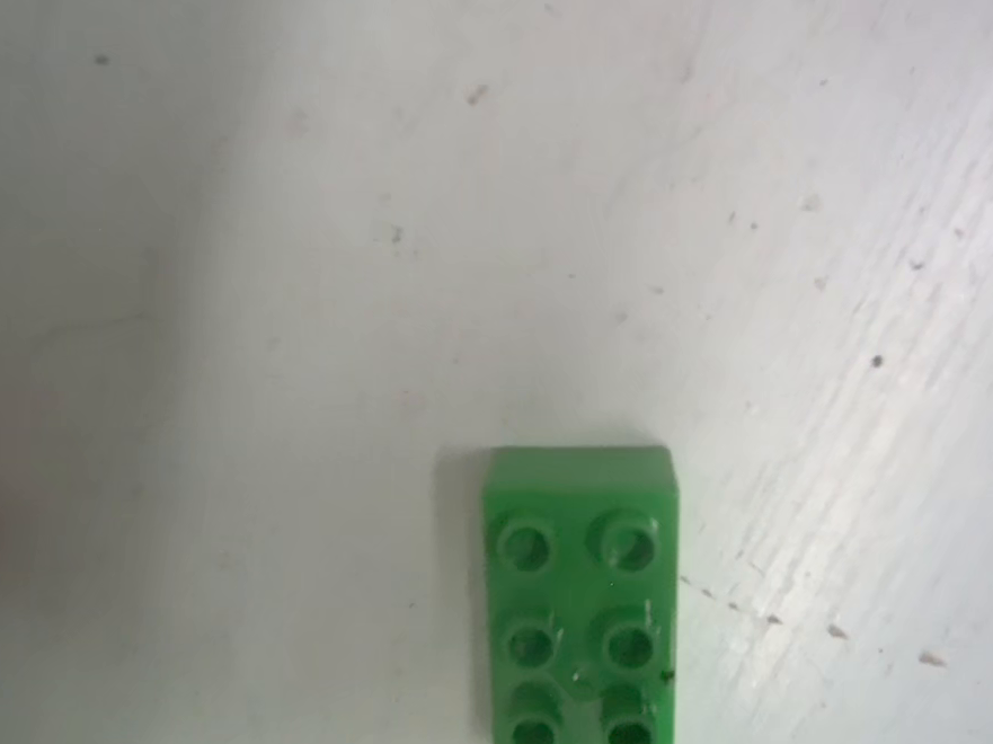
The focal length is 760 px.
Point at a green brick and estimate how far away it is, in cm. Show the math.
Location: (575, 505)
Opposite edges: (489, 645), (674, 645)
Apparent size = 674 - 489 = 185 px
Actual size ≈ 3.0 cm
Depth = focal length * actual size / apparent size = 760 * 3.0 / 185 = 12.3 cm
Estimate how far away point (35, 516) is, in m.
0.148
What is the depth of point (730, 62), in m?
0.119
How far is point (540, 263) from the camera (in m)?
0.129
